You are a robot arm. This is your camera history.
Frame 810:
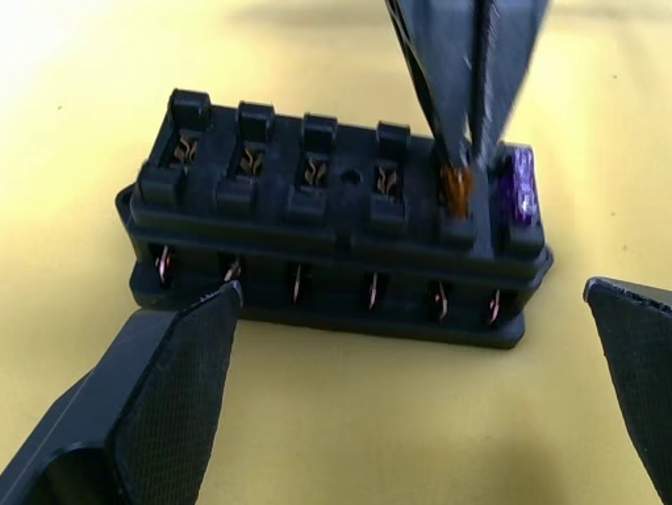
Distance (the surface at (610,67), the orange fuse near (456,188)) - 124 millimeters.
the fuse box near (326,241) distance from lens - 107 millimeters.
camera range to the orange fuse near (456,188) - 105 millimeters.
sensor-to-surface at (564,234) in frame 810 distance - 139 millimeters.
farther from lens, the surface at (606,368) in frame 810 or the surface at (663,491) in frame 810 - The surface at (606,368) in frame 810.
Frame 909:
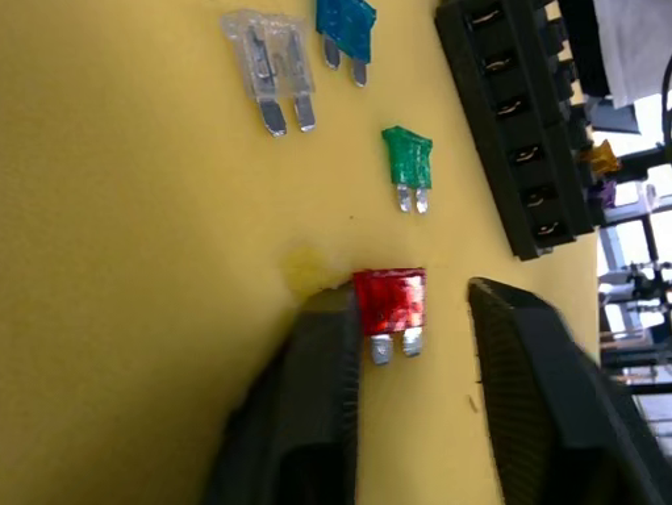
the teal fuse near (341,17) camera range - 112 millimeters.
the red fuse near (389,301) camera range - 104 millimeters.
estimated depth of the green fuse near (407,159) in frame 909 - 125 millimeters.
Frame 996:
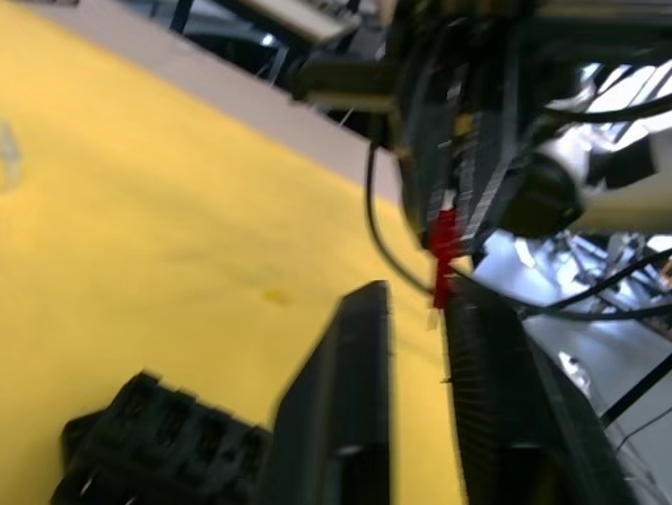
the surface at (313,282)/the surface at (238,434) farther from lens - The surface at (313,282).
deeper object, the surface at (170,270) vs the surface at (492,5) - The surface at (170,270).
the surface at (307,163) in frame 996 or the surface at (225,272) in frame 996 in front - The surface at (225,272) in frame 996.
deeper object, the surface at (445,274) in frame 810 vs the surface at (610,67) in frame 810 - The surface at (610,67) in frame 810.
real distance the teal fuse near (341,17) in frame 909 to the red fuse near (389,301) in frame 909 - 62 millimeters.
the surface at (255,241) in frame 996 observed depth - 352 millimeters.
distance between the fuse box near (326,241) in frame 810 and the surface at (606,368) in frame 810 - 71 millimeters.
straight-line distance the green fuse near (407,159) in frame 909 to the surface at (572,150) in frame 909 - 77 millimeters.
